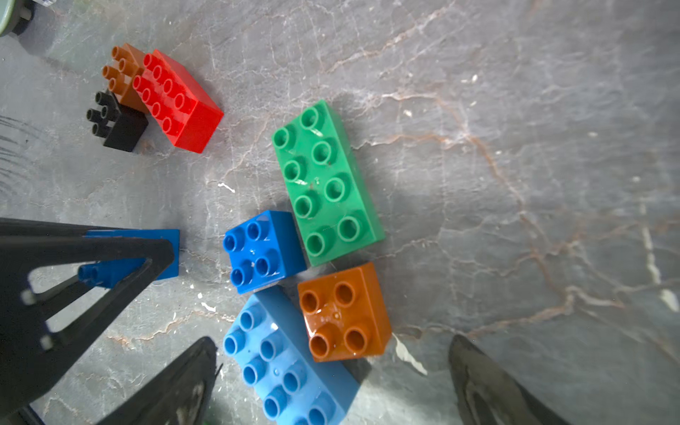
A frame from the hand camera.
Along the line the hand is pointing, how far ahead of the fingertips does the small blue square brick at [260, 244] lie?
35 millimetres in the pointing direction.
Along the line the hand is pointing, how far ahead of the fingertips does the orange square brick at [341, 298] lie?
8 millimetres in the pointing direction.
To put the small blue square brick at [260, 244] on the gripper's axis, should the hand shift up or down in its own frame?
To aim directly at the small blue square brick at [260, 244], the end effector must shift, in its own frame, up.
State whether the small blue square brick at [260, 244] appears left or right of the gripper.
It's left for the small blue square brick at [260, 244].
